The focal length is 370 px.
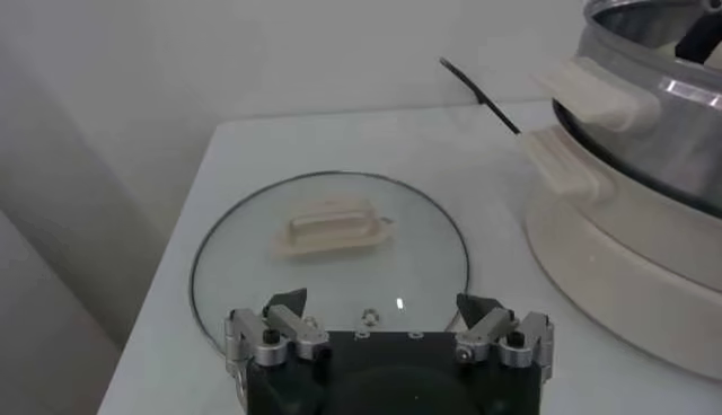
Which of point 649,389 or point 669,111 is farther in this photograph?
point 649,389

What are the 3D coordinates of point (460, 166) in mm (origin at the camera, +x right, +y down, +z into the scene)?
(131, -57, 496)

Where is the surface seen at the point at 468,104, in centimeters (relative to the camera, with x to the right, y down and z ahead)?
(18.1, -17.9, 63.2)

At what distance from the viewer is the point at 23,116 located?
22.17 inches

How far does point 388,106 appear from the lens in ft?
2.030

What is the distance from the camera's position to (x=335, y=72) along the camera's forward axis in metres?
0.575

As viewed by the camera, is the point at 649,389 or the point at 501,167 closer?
the point at 649,389

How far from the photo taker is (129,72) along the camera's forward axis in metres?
0.541

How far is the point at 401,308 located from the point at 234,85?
43.5 centimetres

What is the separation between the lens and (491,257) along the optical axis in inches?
14.84

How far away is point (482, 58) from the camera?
1.924 ft

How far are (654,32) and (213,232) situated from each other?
47.4 centimetres

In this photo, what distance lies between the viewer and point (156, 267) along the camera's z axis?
78.4 cm

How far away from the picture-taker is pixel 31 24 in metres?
0.490

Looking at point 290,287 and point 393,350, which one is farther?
point 290,287

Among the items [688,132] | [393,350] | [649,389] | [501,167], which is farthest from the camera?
[501,167]

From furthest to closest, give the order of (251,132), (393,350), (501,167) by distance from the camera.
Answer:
1. (251,132)
2. (501,167)
3. (393,350)

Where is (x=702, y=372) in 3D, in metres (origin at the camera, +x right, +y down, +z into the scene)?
(0.250, 0.120, 0.272)

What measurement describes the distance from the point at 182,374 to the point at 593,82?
0.369m

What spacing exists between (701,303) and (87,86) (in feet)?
2.445

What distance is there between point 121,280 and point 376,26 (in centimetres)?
73.4

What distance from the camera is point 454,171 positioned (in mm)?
487

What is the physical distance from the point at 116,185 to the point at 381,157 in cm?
48.4
